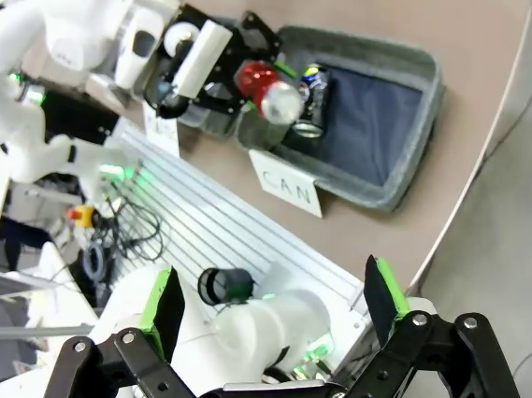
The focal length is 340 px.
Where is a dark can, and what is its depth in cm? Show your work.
Pixel: (313, 88)
Edge pixels: (307, 137), (319, 65)
Size in the image = sqrt((319 - 307)**2 + (137 - 65)**2) = 73 px
Actual size ~ 12.4 cm
Distance from the camera = focal length * actual size / size in the image = 340 * 12.4 / 73 = 57.8 cm
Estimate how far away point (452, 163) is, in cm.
45.0
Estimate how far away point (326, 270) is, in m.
0.653
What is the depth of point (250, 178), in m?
0.633
